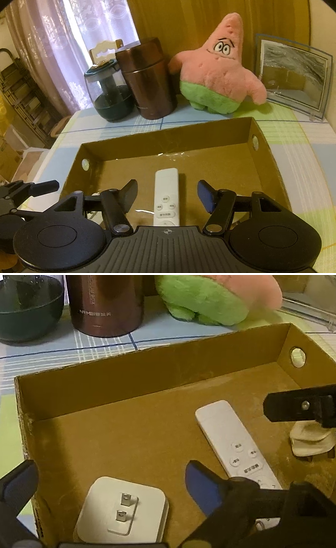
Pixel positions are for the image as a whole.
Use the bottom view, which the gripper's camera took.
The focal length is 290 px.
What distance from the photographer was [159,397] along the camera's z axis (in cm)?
31.0

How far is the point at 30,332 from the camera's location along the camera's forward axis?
333 mm

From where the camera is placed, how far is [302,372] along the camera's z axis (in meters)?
0.347

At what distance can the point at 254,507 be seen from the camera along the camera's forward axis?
9.2 cm

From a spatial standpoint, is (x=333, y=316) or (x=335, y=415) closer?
(x=335, y=415)

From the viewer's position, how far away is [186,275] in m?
0.359

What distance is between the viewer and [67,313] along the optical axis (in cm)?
40.7

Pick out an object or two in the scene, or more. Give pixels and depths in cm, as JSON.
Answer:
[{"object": "white plug adapter", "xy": [122, 510], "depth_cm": 19.2}, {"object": "cardboard box", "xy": [143, 365], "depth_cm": 27.7}]

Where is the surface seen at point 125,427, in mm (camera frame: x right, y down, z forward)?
(-41, 16, 278)

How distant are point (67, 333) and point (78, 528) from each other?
0.285m

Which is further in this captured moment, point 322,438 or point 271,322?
point 271,322

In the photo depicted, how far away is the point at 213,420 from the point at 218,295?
189 mm

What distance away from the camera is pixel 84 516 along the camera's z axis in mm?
187

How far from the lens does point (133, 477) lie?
24.5 centimetres

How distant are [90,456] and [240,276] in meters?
0.297

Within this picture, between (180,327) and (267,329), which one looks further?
(180,327)

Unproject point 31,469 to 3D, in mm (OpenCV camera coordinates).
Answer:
(-62, 27, 121)

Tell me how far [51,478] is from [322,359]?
32.3cm
